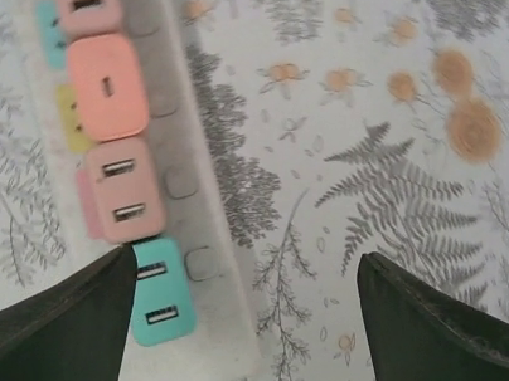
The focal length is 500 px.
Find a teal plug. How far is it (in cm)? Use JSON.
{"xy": [164, 316], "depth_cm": 20.4}
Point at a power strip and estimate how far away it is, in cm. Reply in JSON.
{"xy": [194, 364], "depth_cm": 24.0}
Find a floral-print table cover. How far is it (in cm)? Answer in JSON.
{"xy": [421, 68], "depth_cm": 31.7}
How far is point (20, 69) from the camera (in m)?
0.261
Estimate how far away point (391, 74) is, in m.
0.311
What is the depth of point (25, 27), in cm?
23.5
